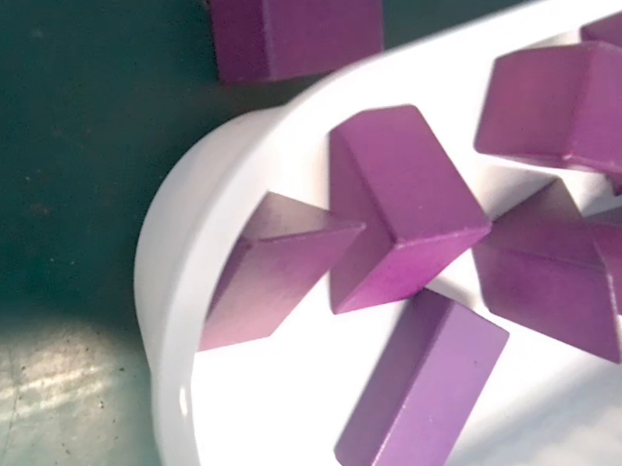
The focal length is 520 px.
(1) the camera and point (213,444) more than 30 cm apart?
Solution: no
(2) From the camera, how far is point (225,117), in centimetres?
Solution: It's 13.9 cm away.
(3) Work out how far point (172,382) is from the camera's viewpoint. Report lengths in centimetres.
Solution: Maybe 7.7 cm.
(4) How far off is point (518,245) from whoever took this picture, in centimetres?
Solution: Somewhere near 18.7 cm.
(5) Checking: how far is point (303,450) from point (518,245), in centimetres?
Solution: Around 9.0 cm, point to point.
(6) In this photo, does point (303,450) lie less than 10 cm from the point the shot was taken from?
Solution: no
